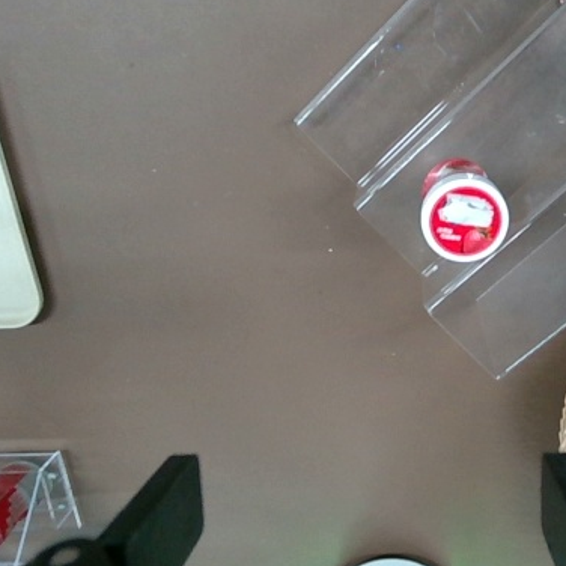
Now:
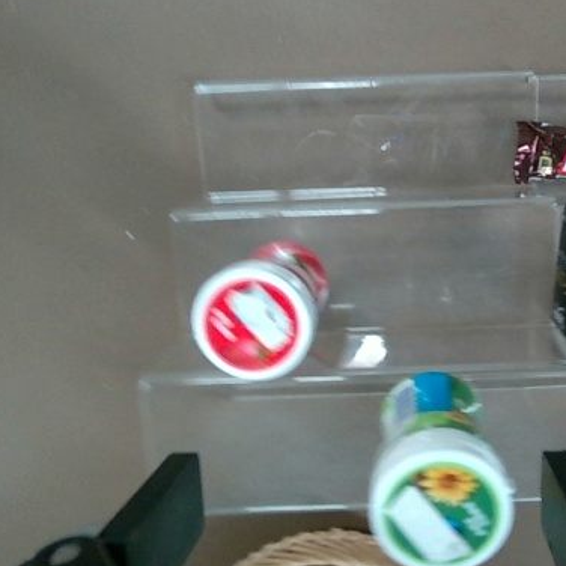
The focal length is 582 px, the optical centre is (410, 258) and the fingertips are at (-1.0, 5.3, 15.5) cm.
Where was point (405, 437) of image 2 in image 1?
out of view
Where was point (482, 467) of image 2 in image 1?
out of view
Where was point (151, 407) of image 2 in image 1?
[443, 321]
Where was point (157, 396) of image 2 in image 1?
[443, 311]
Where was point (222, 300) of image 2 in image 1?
[437, 220]
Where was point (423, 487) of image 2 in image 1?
out of view
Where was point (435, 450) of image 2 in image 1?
out of view
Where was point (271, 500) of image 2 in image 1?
[556, 322]
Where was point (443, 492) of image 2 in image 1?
out of view
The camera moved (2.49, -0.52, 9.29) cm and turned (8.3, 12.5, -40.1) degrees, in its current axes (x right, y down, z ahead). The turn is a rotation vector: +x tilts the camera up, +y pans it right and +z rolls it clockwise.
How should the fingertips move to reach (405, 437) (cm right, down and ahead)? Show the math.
In image 1: out of view, so can't triangulate
Estimated depth ≈ 23.7 cm
Right of the camera = (x − centre x) × depth ÷ focal length = (405 − 410) × 23.7 ÷ 582 = -0.2 cm
Down from the camera = (y − centre y) × depth ÷ focal length = (437 − 258) × 23.7 ÷ 582 = 7.3 cm
From the fingertips = (right, down, depth) − fingertips = (-0.2, 7.3, 23.7) − (-1.0, 5.3, 15.5) = (0.8, 2.0, 8.2) cm
Between the fingers? no
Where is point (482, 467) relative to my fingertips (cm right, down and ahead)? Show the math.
In image 1: out of view, so can't triangulate
Estimated depth ≈ 22.1 cm
Right of the camera = (x − centre x) × depth ÷ focal length = (482 − 410) × 22.1 ÷ 582 = 2.7 cm
Down from the camera = (y − centre y) × depth ÷ focal length = (467 − 258) × 22.1 ÷ 582 = 7.9 cm
From the fingertips = (right, down, depth) − fingertips = (2.7, 7.9, 22.1) − (-1.0, 5.3, 15.5) = (3.7, 2.6, 6.6) cm
Between the fingers? no
